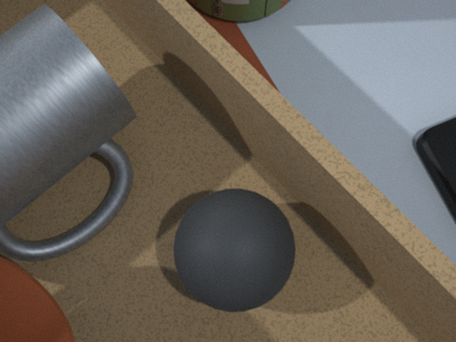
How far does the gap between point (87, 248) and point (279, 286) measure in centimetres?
10.8

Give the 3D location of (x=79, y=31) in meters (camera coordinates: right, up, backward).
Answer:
(-0.091, 0.085, -0.278)

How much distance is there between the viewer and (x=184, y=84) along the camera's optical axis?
0.267 m

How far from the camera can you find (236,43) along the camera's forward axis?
0.277 m

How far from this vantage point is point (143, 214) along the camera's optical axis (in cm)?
24.7

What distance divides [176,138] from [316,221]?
0.297 feet

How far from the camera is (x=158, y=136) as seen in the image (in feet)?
0.850

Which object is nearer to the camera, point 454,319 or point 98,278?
point 454,319

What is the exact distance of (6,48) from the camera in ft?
0.617

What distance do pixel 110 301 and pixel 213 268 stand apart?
0.078 meters

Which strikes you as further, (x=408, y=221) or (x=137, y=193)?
(x=137, y=193)

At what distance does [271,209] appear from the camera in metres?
0.202

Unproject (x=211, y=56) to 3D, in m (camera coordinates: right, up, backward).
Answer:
(-0.007, 0.048, -0.193)

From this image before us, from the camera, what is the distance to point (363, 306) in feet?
0.765

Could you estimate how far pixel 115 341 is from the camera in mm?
230

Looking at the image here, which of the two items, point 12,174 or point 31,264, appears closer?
point 12,174

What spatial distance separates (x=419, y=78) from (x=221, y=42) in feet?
0.460
